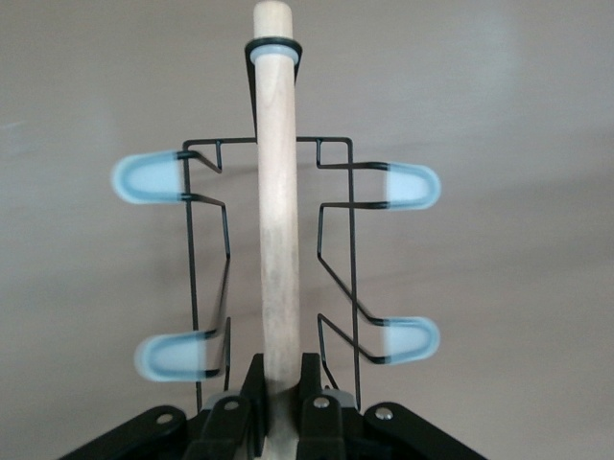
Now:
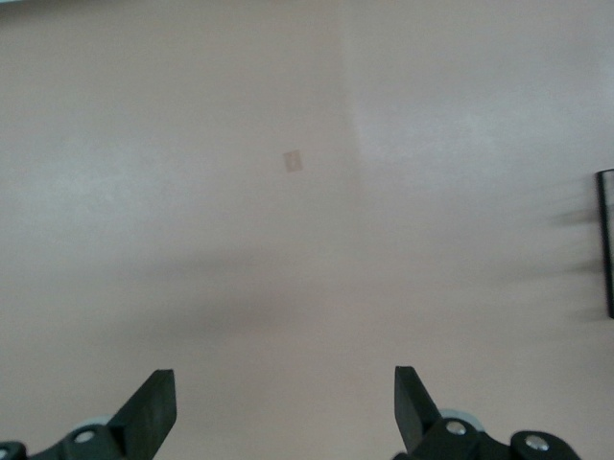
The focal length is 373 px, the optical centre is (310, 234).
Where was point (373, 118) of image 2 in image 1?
[130, 71]
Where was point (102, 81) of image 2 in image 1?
out of view
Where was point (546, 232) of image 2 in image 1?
[390, 224]
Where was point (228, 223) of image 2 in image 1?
out of view
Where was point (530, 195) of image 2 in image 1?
[363, 175]
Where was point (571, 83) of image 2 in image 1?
[404, 17]
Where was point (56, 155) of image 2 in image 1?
out of view
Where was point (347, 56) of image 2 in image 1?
out of view
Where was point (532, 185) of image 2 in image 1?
[366, 160]
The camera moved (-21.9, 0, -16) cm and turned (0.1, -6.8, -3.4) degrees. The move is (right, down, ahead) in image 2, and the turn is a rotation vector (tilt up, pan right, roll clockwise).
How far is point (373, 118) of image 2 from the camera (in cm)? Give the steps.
In image 1: (130, 71)
Lens distortion: small
Without the rotation = (130, 71) rotated by (-0.1, 6.8, 3.4) degrees = (191, 71)
Parallax in x = 191 - 373 = -182 px
Pixels from centre = 191 - 310 = -119 px
Depth = (focal length * move right - pixels from centre * move ahead) / parallax = (373 * (-21.9) - (-119) * (-16)) / (-182) = (-8168.7 - 1904) / (-182) = -10072.7 / (-182) = 55.3 cm
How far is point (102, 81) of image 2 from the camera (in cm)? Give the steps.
In image 1: out of view, so can't triangulate
Estimated depth ~ 56.3 cm
